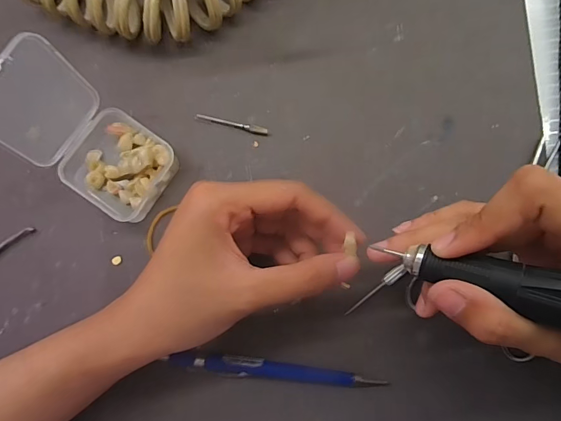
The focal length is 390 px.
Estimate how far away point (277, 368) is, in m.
0.230
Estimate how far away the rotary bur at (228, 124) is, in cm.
25.4
